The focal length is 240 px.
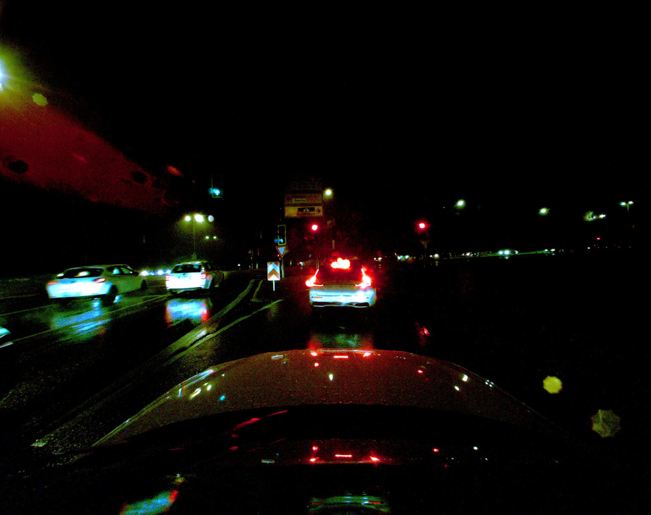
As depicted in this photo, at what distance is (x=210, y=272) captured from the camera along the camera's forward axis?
11.3 meters

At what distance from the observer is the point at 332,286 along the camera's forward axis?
239 inches

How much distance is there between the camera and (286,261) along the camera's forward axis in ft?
33.2

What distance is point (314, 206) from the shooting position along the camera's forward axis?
15621 mm

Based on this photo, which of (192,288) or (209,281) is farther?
(209,281)

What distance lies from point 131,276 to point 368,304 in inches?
426

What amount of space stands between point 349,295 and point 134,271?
34.1 feet

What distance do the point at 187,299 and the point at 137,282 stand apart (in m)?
3.60

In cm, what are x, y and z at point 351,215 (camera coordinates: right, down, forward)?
(468, -865, 5250)

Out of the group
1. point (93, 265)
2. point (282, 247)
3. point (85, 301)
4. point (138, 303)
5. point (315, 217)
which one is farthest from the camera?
point (315, 217)

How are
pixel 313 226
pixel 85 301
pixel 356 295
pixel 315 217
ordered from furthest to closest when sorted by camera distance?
pixel 313 226, pixel 315 217, pixel 85 301, pixel 356 295

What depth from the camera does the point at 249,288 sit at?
40.6 ft

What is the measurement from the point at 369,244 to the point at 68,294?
6136cm

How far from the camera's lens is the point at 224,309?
7.21m

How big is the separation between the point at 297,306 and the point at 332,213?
30.5ft

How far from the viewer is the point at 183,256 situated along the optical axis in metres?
10.1

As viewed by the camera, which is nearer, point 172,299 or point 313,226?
point 172,299

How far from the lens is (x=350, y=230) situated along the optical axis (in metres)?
51.0

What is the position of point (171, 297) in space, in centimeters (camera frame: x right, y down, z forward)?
(-655, 167, 1009)

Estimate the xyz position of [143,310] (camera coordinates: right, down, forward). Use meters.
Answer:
(-5.67, 1.62, 7.40)

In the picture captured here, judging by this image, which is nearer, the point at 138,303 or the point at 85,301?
the point at 85,301

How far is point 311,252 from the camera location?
51571 mm

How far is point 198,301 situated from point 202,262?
6.01ft
